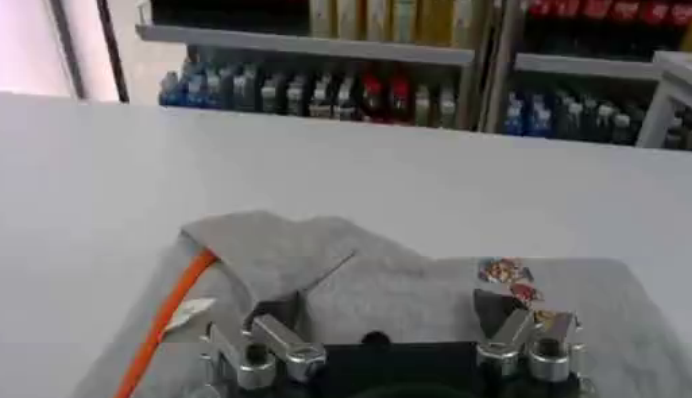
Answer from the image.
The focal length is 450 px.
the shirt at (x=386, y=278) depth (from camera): 26.9 centimetres
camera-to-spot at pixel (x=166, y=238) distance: 30.6 centimetres
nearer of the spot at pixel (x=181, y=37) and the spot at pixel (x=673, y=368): the spot at pixel (x=673, y=368)
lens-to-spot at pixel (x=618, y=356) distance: 22.2 centimetres
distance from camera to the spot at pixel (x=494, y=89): 107.6 centimetres
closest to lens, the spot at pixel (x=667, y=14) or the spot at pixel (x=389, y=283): the spot at pixel (x=389, y=283)
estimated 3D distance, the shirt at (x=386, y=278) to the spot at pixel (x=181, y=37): 114.4 centimetres
